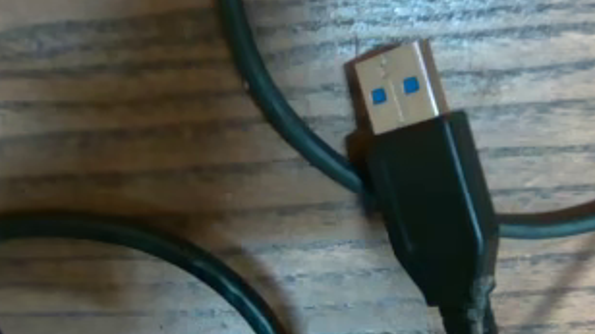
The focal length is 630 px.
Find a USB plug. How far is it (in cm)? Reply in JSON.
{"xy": [425, 172], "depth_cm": 9.8}
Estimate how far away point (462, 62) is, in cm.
10.7
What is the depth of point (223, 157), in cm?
10.7
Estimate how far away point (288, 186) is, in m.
0.109
